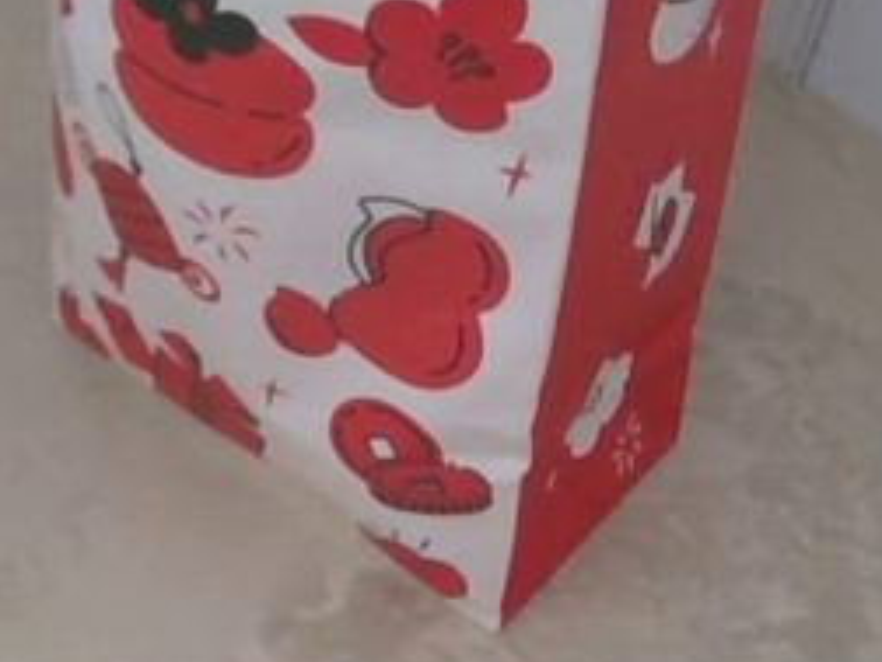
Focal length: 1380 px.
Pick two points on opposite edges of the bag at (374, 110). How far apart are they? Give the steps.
Physical size ≈ 18.8 cm
Edge pixels: (58, 96), (736, 128)
Size in the image = √((736 − 58)² + (128 − 96)²) = 679 px
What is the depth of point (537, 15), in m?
0.283
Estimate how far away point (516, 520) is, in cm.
39.8
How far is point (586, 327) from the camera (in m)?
0.363
